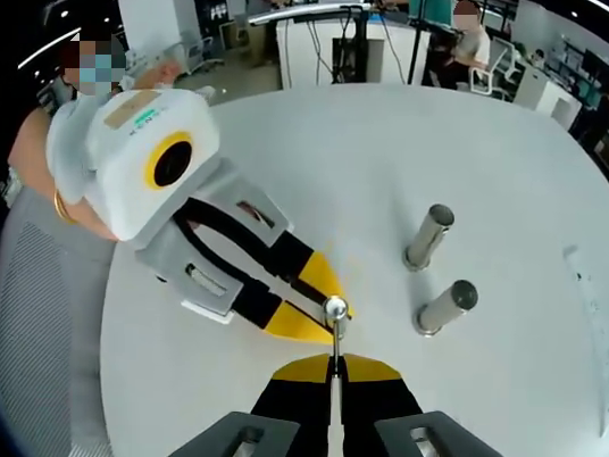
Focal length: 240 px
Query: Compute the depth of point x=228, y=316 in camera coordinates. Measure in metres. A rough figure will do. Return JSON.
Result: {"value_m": 0.12}
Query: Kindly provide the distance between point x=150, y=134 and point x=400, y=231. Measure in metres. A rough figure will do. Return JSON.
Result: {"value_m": 0.21}
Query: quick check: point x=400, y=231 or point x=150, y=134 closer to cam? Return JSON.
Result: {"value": "point x=150, y=134"}
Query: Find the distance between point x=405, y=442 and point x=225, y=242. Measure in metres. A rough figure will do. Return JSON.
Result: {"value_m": 0.22}
